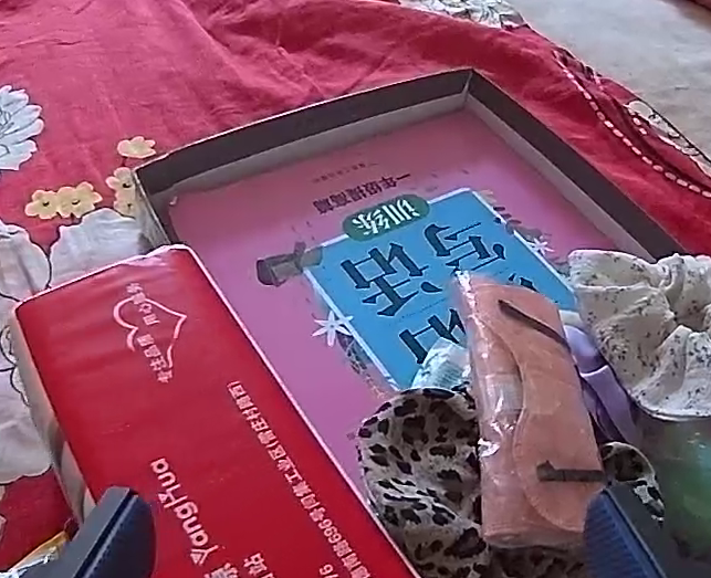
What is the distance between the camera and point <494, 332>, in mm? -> Depth: 210 mm.
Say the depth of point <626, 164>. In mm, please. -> Depth: 416 mm.
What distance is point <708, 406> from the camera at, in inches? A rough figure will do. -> 8 in from the camera.
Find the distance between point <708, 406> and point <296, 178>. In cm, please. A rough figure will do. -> approx 24 cm
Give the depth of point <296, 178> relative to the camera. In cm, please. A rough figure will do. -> Estimated at 37 cm.
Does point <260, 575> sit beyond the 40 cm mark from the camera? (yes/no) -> No
